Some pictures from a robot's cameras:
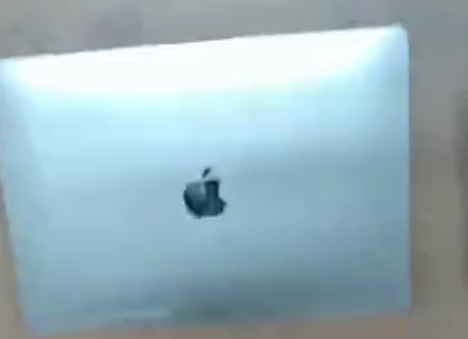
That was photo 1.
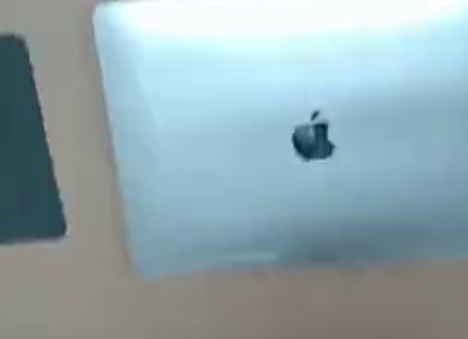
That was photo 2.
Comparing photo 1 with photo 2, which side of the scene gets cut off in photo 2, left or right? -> right
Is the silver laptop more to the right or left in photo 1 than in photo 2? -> left
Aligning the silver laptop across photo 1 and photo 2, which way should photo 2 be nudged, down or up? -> down
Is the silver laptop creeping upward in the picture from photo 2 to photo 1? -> no
